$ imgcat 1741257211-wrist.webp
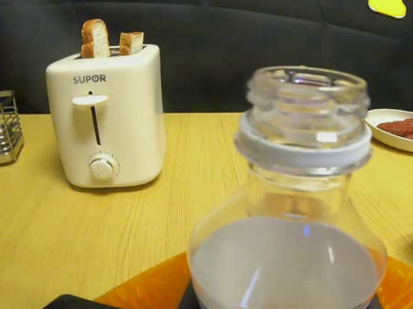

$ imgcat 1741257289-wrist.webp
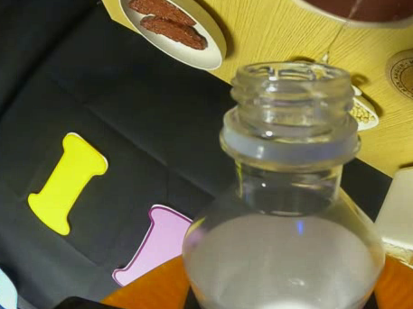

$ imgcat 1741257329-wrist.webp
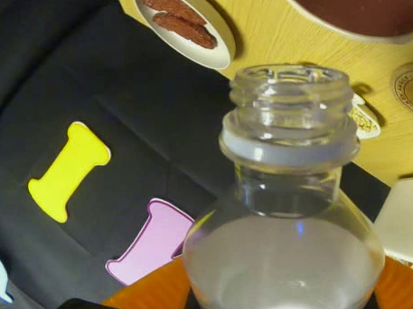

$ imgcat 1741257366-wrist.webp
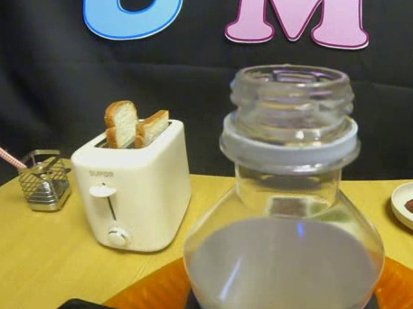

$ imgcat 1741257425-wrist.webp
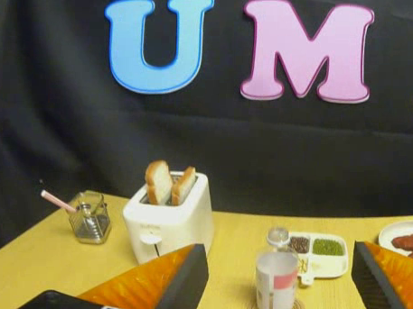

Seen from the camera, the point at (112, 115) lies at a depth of 83.7 cm.
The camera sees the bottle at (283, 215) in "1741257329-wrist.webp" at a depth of 8.3 cm.
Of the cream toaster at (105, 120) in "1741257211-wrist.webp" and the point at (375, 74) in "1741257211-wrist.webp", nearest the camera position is the cream toaster at (105, 120) in "1741257211-wrist.webp".
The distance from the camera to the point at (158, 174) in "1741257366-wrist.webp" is 39.9 cm.
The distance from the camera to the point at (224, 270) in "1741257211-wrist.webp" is 8.2 cm.
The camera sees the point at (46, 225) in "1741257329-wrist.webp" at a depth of 77.2 cm.
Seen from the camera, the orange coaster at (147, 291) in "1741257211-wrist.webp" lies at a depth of 10.5 cm.
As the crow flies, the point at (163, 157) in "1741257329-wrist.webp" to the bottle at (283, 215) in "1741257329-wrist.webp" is 66.0 cm.
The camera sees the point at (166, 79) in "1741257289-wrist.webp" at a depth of 74.1 cm.
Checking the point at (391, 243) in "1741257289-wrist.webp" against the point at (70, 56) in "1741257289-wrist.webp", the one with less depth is the point at (391, 243) in "1741257289-wrist.webp".
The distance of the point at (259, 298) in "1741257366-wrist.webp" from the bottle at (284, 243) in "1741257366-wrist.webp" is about 2.1 cm.
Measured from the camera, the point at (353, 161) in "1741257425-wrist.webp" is 76.3 cm away.
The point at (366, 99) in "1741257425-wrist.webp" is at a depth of 70.3 cm.
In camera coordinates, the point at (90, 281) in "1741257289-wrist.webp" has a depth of 73.0 cm.
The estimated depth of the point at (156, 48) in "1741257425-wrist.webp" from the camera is 76.0 cm.
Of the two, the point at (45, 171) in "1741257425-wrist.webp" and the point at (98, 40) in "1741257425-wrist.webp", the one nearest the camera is the point at (98, 40) in "1741257425-wrist.webp".
